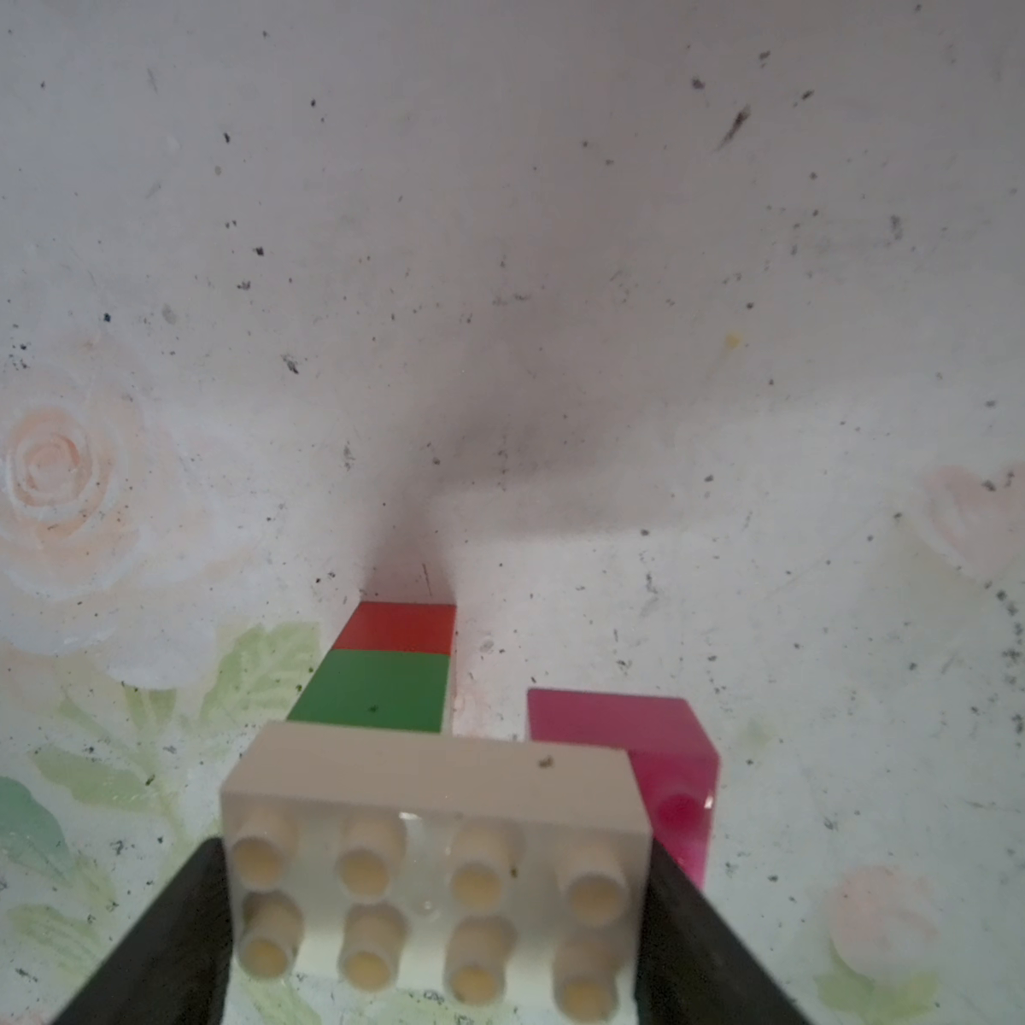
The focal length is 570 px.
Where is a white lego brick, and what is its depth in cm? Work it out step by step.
Pixel: (420, 852)
Edges: (226, 846), (643, 889)
Apparent size = √((643 - 226)² + (889 - 846)²) = 419 px
Real size ≈ 5.9 cm
Depth = focal length × real size / apparent size = 570 × 5.9 / 419 = 8.0 cm
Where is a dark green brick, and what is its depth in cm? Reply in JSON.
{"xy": [397, 674], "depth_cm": 13.7}
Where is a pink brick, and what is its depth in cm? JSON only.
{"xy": [688, 756], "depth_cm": 11.0}
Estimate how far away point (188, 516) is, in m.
0.187
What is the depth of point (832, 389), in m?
0.163
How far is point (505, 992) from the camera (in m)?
0.082
